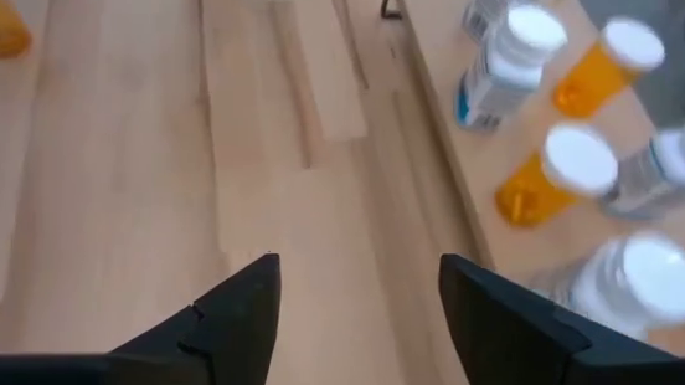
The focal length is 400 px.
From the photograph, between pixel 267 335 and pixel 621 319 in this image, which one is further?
pixel 621 319

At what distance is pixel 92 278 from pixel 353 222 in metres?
0.189

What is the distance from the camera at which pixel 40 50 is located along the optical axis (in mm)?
338

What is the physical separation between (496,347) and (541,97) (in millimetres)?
332

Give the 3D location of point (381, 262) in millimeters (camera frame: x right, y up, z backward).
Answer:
(29, -54, -307)

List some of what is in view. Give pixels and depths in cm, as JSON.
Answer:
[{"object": "small white-capped medicine bottles", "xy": [550, 174], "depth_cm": 23.9}, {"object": "light-wood shelf", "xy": [436, 49], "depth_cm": 36.2}]

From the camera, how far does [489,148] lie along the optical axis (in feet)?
1.050

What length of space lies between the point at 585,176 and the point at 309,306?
0.191m

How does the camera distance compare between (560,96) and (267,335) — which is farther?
(560,96)

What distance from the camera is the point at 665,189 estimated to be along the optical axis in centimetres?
26.3

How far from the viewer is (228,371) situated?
64 mm

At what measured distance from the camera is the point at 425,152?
36.3 centimetres

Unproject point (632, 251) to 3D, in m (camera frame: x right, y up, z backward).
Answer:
(0.140, -0.029, -0.197)

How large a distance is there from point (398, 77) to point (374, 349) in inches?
10.04

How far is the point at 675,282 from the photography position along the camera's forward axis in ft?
0.628

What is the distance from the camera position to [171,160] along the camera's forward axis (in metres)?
0.313

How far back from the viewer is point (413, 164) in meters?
0.354
